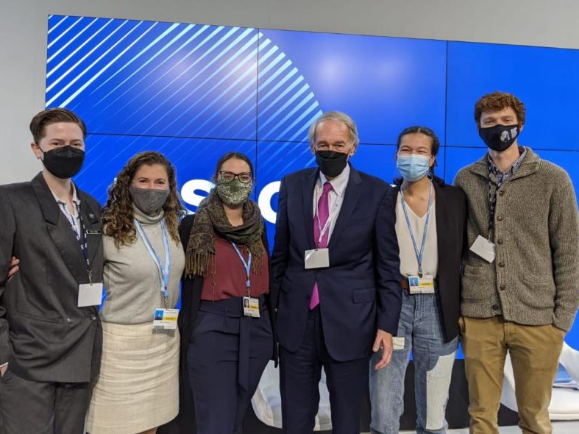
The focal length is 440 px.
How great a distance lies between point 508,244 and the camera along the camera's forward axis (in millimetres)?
2129

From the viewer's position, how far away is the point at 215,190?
216 centimetres

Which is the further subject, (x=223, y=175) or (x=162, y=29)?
(x=162, y=29)

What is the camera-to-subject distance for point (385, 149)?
11.2 ft

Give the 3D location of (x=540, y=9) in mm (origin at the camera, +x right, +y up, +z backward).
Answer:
(2413, 1999, -4260)

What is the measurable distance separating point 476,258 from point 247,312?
3.82ft

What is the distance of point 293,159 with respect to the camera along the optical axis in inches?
132

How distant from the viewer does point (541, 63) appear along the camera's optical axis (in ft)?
11.6

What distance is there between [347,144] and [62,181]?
126 cm

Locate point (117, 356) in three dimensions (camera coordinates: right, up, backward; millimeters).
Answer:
(-743, -601, -1902)

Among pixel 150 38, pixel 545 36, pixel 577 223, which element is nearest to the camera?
pixel 577 223

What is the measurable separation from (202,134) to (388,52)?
61.7 inches

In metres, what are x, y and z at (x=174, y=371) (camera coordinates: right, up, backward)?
(-0.53, -0.72, -2.05)

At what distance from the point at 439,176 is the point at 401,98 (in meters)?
0.68

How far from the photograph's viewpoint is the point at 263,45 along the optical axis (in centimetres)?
331

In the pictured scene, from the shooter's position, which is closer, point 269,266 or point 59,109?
point 59,109

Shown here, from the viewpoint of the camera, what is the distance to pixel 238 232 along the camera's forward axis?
203 centimetres

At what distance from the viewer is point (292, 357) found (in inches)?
82.2

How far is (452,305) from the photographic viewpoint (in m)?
2.15

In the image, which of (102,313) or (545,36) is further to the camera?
(545,36)

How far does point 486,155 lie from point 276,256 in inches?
48.0

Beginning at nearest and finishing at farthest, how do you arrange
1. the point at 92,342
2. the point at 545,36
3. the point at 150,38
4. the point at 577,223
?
the point at 92,342, the point at 577,223, the point at 150,38, the point at 545,36

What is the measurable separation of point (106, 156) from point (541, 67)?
136 inches
